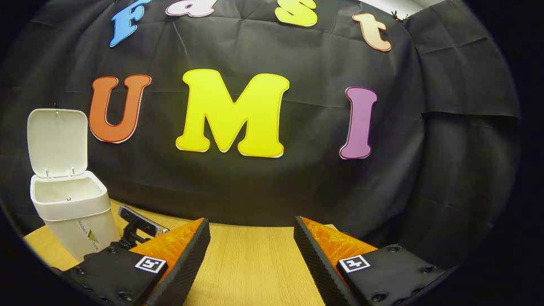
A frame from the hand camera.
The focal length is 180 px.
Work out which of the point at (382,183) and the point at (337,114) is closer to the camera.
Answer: point at (337,114)
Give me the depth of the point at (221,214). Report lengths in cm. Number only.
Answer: 65.5
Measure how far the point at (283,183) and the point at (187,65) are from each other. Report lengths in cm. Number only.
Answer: 60.1
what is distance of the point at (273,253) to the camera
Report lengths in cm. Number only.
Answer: 53.3
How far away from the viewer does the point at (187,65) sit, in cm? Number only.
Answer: 52.4
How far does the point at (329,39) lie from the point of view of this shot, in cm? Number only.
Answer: 58.5
